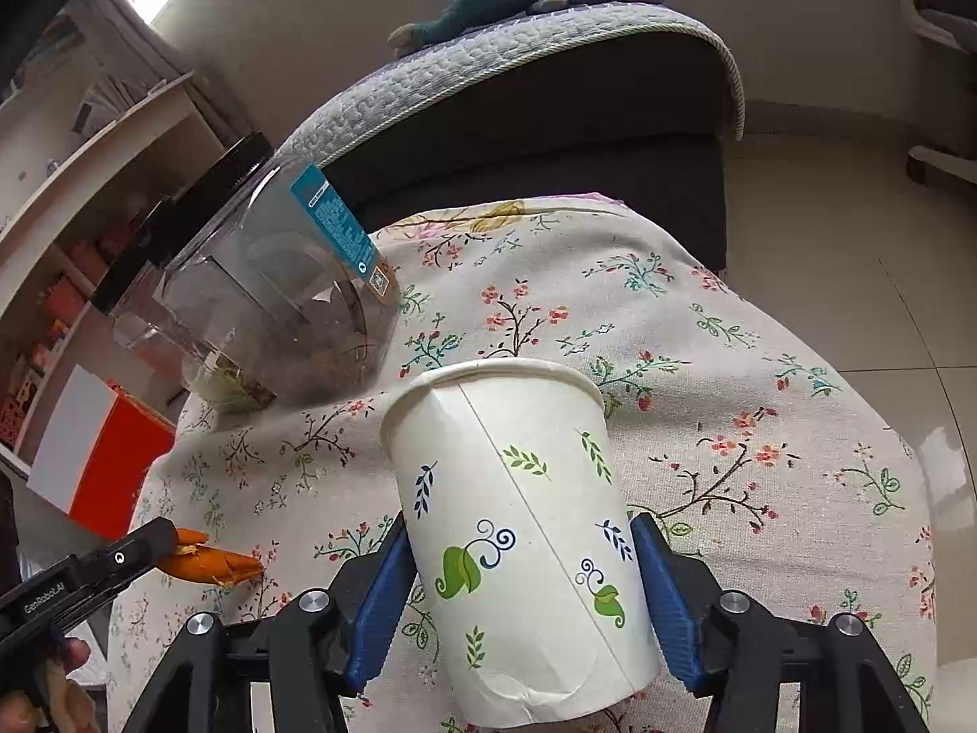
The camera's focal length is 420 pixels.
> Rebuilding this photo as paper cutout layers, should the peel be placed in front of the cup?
No.
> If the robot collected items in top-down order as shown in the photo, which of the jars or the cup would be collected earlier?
The jars.
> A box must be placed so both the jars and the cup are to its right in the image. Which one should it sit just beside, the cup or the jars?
The jars.
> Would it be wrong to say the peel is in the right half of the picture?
Yes.
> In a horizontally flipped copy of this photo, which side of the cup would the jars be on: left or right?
Right.
